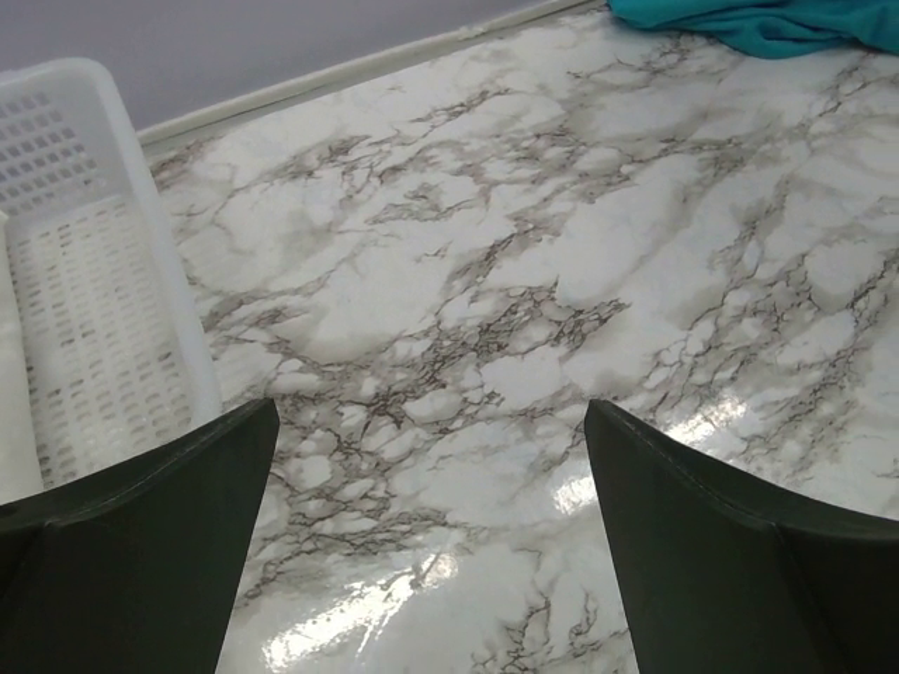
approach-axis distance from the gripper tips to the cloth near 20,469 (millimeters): 75
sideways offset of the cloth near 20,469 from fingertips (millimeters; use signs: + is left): +262
